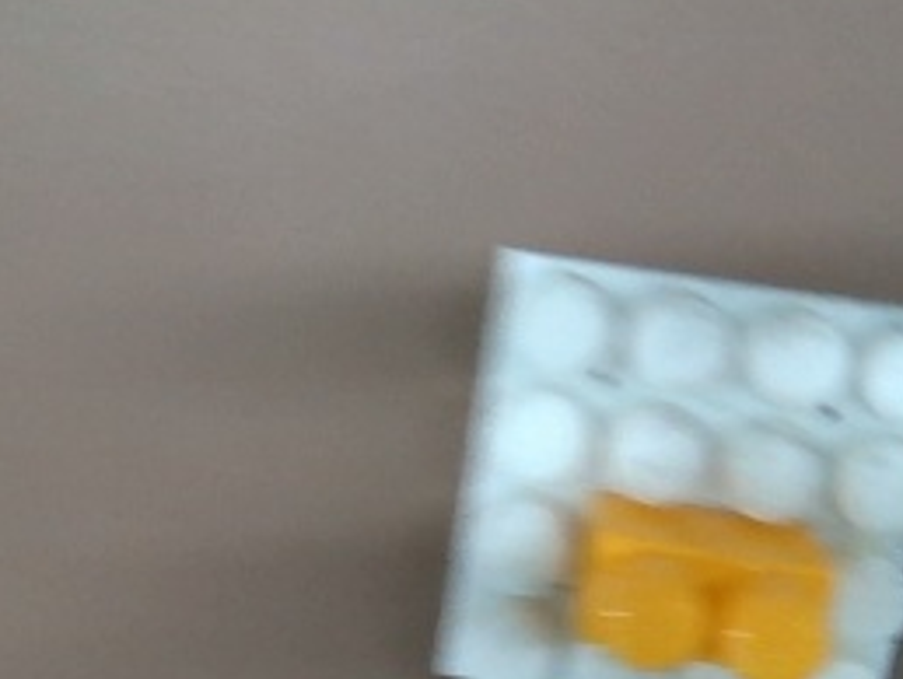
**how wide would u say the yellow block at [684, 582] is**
4.2 cm

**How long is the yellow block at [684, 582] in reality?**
6.3 cm

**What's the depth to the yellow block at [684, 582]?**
34.1 cm

